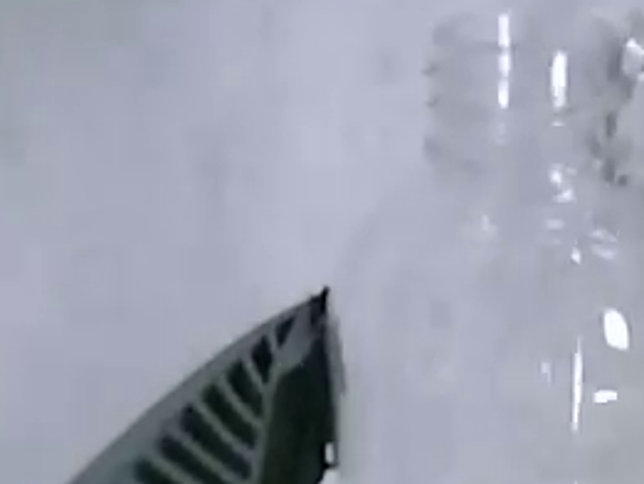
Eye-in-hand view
Give me the range from the camera to the point at 568,413. Give it in cm. Roughly is fine. About 11 cm.
Let me know whether the point at 77,238 is farther from the camera than 30 cm. Answer yes or no. No.
If you measured from the camera, how much farther would the point at 28,176 be than the point at 400,428? Give it in cm. Roughly is fine. About 11 cm.
Depth estimate for the point at 30,191, please. Give it in cm. Roughly is fine. About 22 cm.
What distance separates the point at 637,112 from the camera? Give it in cm. Roughly is fine. About 22 cm.
Where along the depth axis is the point at 272,430, counting from the camera? Give it in cm. Roughly is fine. About 11 cm.
How far off is the point at 637,112 from the point at 30,191? Give it in cm. Roughly is fine. About 12 cm.
